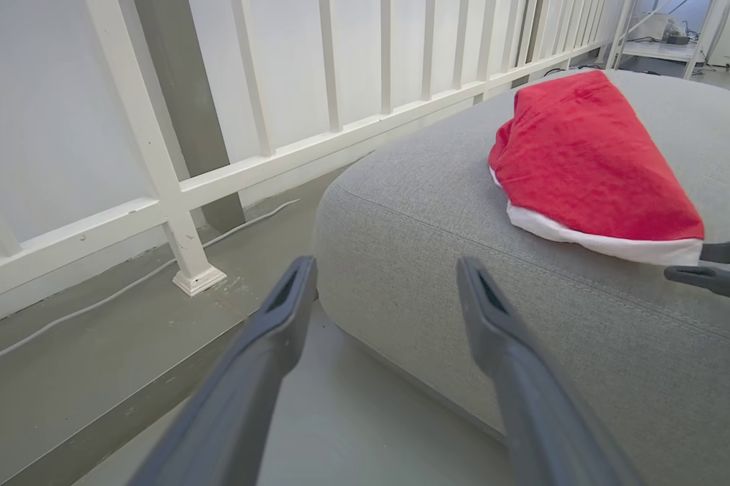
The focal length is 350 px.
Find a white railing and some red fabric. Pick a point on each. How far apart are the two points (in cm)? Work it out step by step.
White railing: at (574, 29), depth ≈ 174.1 cm
Red fabric: at (578, 164), depth ≈ 29.8 cm
Gap across the image ≈ 134.8 cm
Depth gap = 174.1 − 29.8 = 144.3 cm
Distance = √(gap across the image² + depth gap²) = √(134.8² + 144.3²) = 197.5 cm
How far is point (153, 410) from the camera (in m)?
0.496
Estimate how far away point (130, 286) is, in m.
0.643
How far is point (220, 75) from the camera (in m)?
0.742
